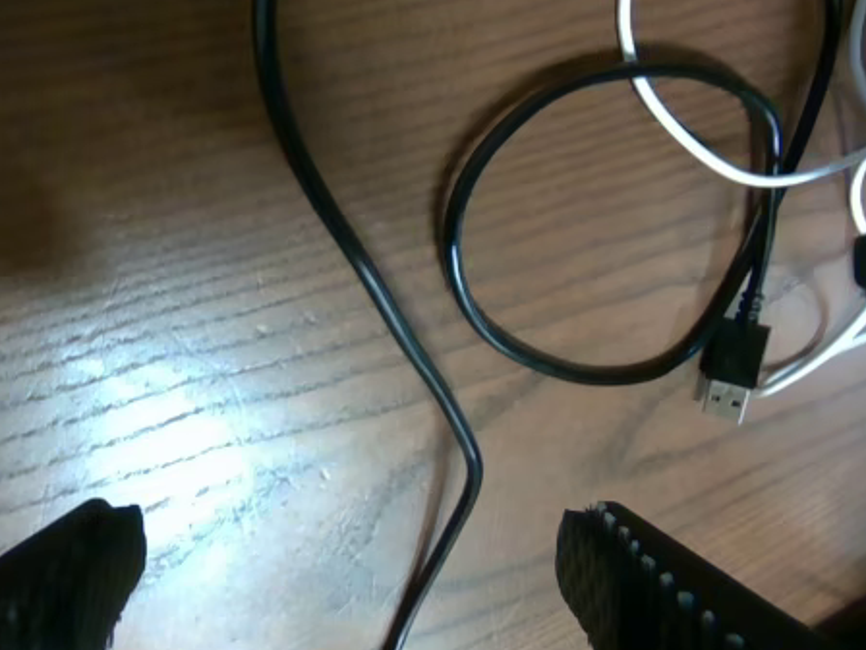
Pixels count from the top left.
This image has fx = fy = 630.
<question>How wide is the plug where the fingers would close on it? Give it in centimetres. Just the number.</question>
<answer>2.0</answer>
